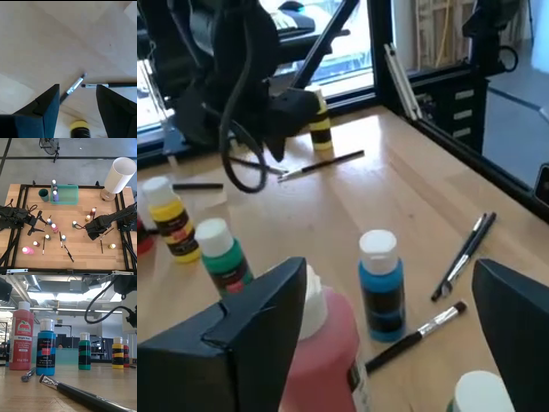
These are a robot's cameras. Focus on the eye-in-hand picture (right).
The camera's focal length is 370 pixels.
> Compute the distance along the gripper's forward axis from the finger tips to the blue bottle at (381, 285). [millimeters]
approx. 141mm
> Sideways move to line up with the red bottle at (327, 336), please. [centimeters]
left: 2.2cm
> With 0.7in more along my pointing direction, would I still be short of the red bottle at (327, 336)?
yes
